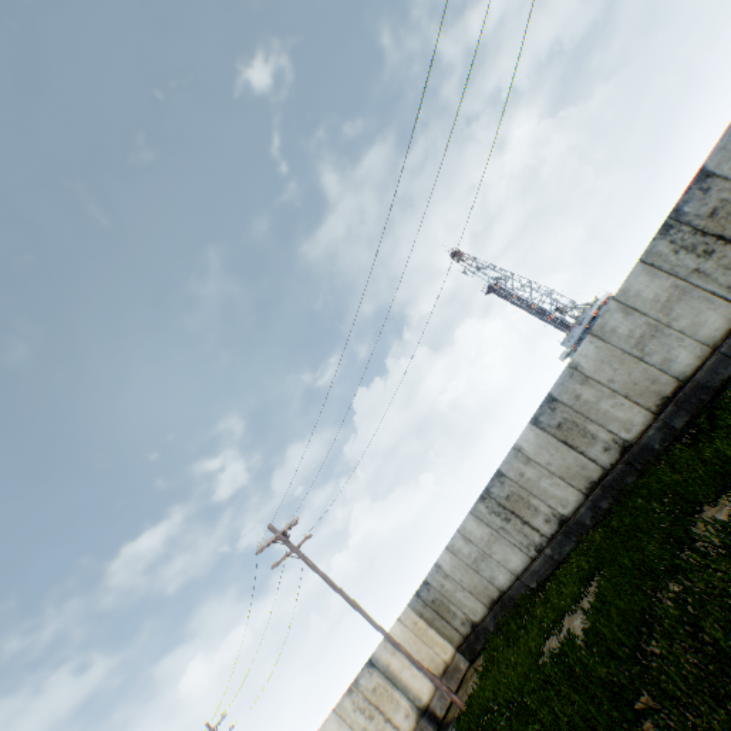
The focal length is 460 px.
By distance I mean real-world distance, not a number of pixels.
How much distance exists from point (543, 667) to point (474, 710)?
5.54 metres

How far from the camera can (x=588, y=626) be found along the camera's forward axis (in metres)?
9.66

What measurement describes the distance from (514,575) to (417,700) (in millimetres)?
6692

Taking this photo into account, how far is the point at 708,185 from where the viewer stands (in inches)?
446

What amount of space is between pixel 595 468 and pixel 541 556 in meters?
4.40

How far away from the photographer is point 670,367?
42.1 ft

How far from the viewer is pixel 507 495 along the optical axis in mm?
16966

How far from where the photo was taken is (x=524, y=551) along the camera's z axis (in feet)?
56.4

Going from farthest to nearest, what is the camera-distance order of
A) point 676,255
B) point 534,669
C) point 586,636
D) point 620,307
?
point 620,307 > point 676,255 > point 534,669 > point 586,636

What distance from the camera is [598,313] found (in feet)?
248

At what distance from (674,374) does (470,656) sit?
15515 mm

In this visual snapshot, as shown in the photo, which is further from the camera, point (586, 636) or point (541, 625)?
point (541, 625)

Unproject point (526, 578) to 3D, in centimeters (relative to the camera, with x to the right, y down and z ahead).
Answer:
(635, 833, 1742)

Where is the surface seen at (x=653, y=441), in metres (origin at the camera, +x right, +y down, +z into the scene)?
(8.79, 2.33, 13.56)

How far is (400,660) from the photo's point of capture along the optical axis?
64.0 feet

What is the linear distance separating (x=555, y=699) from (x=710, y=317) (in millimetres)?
10146

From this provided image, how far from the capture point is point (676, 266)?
1214 centimetres

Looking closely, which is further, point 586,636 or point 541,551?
point 541,551

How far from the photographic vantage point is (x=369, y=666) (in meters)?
18.9

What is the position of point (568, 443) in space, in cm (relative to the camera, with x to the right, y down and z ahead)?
(687, 263, 1511)

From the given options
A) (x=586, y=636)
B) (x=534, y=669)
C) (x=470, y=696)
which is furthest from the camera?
(x=470, y=696)

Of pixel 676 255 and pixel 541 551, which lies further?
pixel 541 551

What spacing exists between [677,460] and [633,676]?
19.2ft
